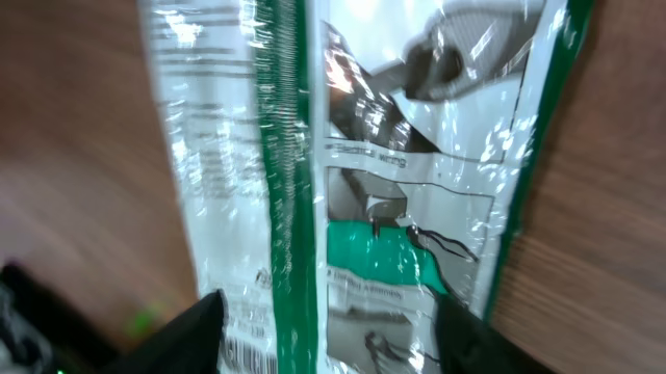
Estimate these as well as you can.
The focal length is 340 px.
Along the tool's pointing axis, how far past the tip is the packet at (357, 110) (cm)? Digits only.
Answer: 2.7
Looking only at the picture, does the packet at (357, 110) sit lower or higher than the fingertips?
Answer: higher
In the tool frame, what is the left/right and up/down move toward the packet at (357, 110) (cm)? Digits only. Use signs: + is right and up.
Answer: 0.8, 5.0
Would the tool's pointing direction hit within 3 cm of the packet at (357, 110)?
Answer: no
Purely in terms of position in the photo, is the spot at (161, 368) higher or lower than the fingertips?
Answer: lower
